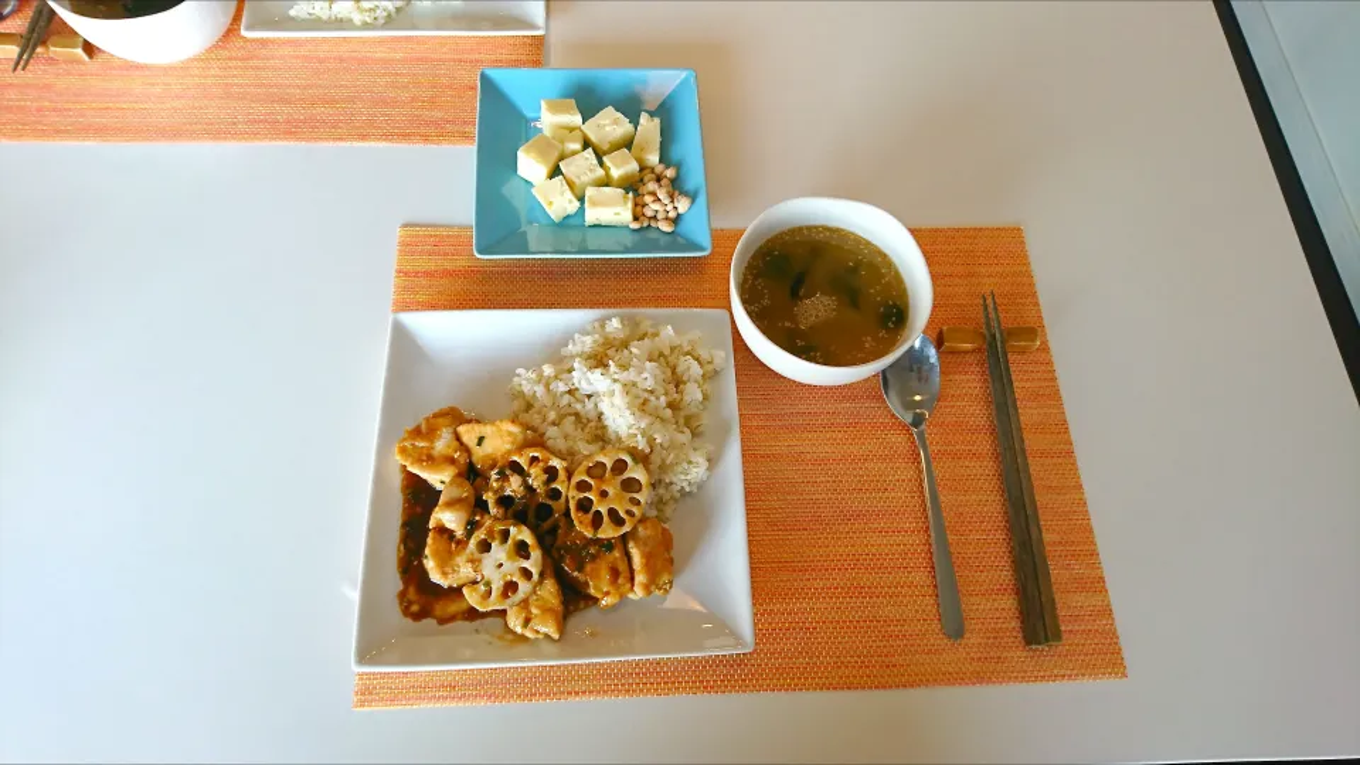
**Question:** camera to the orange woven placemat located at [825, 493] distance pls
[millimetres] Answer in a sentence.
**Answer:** Seen from the camera, the orange woven placemat located at [825, 493] lies at a depth of 558 millimetres.

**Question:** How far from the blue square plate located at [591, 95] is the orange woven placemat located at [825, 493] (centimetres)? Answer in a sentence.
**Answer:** Measured in 3D, the distance from the orange woven placemat located at [825, 493] to the blue square plate located at [591, 95] is 34 centimetres.

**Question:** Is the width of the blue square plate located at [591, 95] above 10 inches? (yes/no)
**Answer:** no

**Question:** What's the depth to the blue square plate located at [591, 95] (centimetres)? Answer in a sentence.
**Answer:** From the lens, the blue square plate located at [591, 95] is about 65 centimetres away.

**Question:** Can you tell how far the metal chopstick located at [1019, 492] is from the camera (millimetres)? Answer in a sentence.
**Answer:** In camera coordinates, the metal chopstick located at [1019, 492] has a depth of 553 millimetres.

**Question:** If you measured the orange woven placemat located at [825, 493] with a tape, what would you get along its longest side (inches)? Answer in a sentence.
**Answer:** Measured end to end, the orange woven placemat located at [825, 493] is approximately 19 inches.

